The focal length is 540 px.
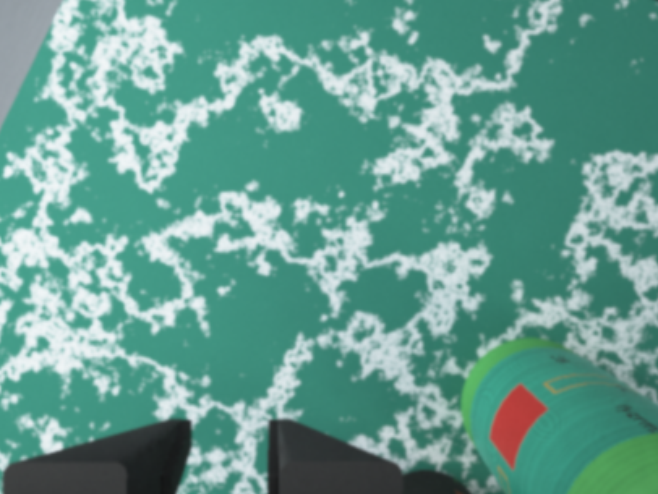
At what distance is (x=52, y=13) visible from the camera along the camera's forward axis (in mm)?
826

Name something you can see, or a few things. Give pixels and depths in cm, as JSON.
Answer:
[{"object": "bottle", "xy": [631, 457], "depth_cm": 17.0}]

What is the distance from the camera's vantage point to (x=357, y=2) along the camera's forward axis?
0.829ft

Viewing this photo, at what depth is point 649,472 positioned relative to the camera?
6.38 inches

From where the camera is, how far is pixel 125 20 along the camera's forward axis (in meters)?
0.248

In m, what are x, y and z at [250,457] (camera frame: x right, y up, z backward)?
(-0.040, -0.102, -0.277)

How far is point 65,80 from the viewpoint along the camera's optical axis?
0.820 feet

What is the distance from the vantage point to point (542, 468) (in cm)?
19.4

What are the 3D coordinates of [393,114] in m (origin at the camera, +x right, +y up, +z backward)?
(0.030, 0.065, -0.260)

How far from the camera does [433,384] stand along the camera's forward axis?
0.908 feet

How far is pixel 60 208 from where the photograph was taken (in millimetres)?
257
